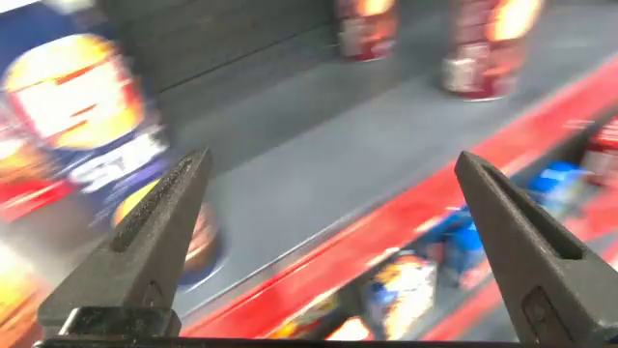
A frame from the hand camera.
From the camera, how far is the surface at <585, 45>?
Its depth is about 0.413 m.

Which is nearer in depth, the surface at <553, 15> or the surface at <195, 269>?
the surface at <195, 269>

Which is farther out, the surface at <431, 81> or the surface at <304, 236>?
Farther: the surface at <431, 81>

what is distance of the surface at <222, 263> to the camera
It's about 0.243 m away.

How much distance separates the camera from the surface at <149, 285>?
Its depth is about 0.077 m.

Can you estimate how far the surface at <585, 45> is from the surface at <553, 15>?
My estimate is 0.136 m.

